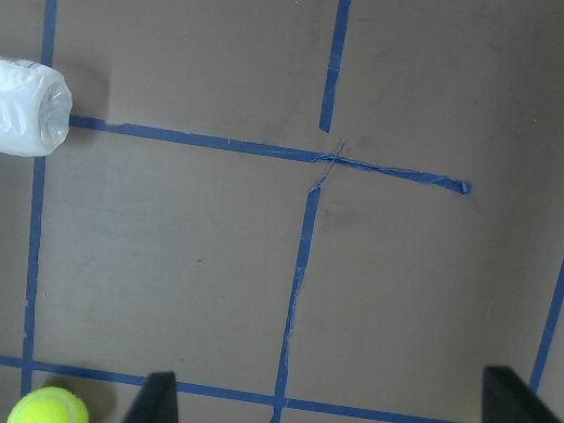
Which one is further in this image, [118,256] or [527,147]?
[118,256]

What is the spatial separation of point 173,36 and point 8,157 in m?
0.183

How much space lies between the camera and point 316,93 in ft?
1.398

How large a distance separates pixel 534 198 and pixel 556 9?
0.159m

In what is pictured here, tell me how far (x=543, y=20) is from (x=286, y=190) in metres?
0.257

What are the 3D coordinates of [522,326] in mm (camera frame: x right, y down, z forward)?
(222, 106, 464)

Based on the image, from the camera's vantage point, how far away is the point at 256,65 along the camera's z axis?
42.3cm

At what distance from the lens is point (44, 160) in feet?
1.461

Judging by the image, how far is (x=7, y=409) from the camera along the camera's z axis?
49.8cm

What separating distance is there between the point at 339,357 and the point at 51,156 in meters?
0.319

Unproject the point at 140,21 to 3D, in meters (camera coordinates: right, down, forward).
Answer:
(-0.119, -0.160, 0.418)

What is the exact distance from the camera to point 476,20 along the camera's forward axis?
1.344ft

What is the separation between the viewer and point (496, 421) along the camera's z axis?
137 mm

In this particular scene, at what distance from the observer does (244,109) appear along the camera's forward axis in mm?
431

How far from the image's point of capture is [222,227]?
453mm

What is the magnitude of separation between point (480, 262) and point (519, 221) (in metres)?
0.050

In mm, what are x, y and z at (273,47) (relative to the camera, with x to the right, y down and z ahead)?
(-7, -138, 419)

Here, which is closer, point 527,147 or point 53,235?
point 527,147

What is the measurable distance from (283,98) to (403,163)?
0.118m

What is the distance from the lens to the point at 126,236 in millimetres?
457

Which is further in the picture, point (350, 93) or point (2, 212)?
point (2, 212)
